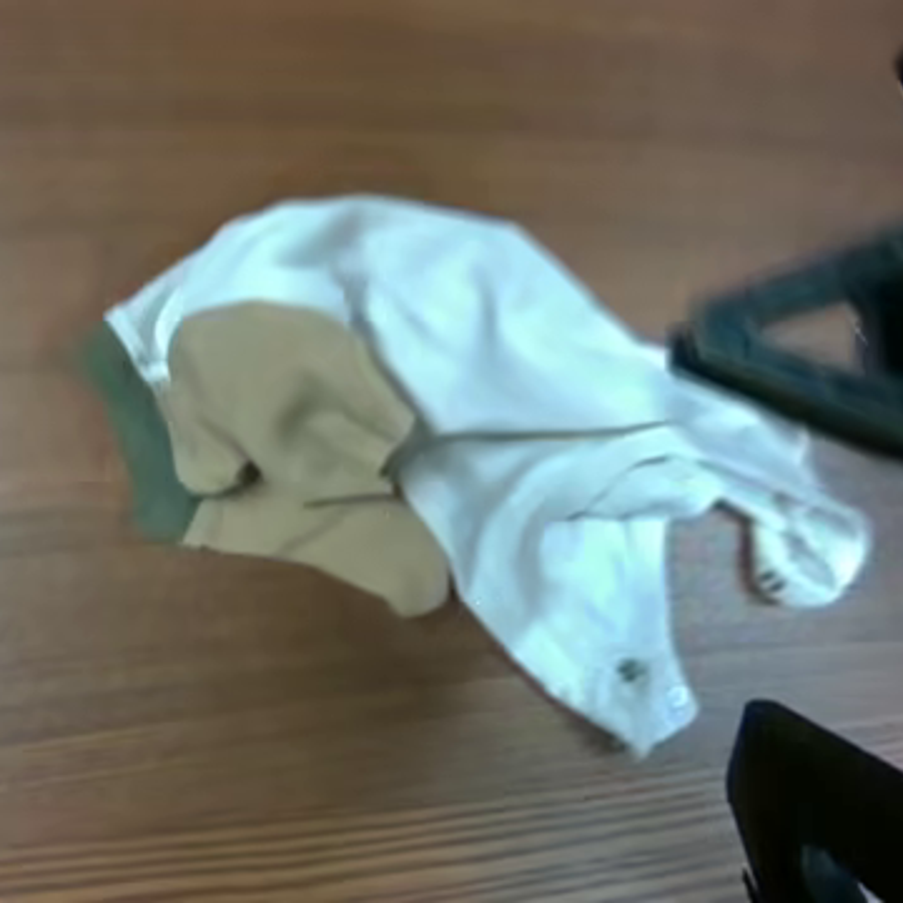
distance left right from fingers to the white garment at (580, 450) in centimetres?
Right by 10.1cm.
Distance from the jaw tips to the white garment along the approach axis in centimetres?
24.2cm.
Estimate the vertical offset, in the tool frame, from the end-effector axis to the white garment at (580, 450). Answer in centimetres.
Down by 8.0cm.
